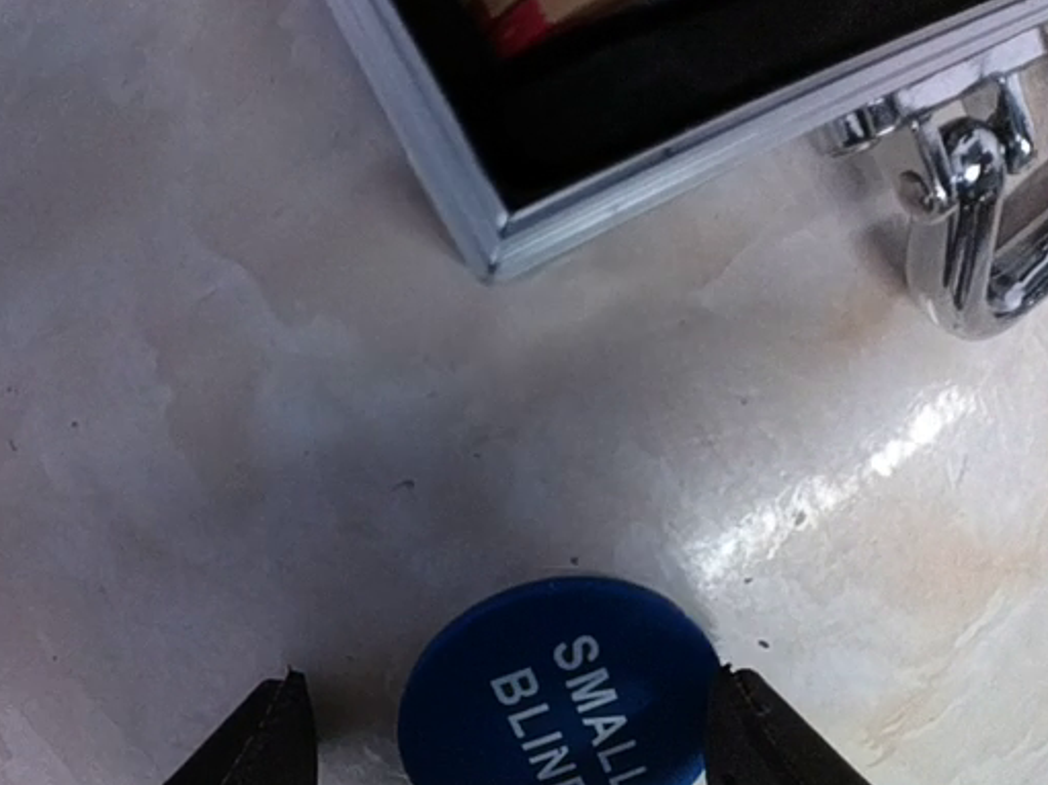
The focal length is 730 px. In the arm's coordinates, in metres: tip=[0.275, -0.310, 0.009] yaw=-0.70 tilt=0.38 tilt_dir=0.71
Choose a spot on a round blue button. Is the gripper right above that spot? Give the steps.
Round blue button: pixel (552, 710)
Spot straight below the gripper: (507, 712)
Error right in the image ~ 0.006 m
Error up in the image ~ 0.000 m
Image right, in the arm's axes = (cos(yaw), sin(yaw)) = (cos(-0.70), sin(-0.70)) = (0.765, -0.644)
Image up, in the arm's axes = (-sin(yaw), cos(yaw)) = (0.644, 0.765)
Move = error right * image right + error up * image up = 0.006 * (0.765, -0.644) + 0.000 * (0.644, 0.765) = (0.005, -0.004) m
New position = tip + move = (0.275, -0.310) + (0.005, -0.004) = (0.280, -0.314) m
Distance to move = sqrt(0.005**2 + (-0.004)**2) = 0.006 m
Lined up (within 0.02 m)? 0.006 < 0.02, so yes
